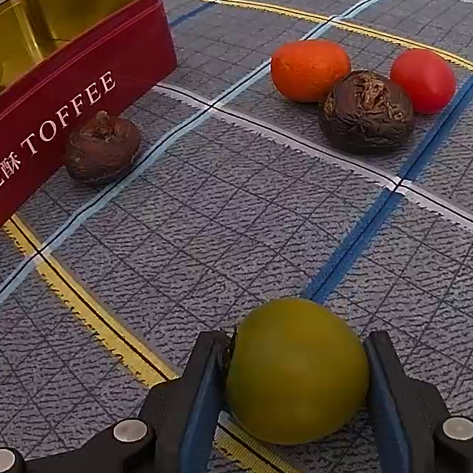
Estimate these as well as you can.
For someone standing across from the camera and looking straight back at it, is the orange fruit seen at (304, 68) to the left or right of the red tomato seen at (422, 71)?
right
In a mirror-image copy of this picture, where would the orange fruit seen at (304, 68) be relative to the red tomato seen at (422, 71): right or left?
right
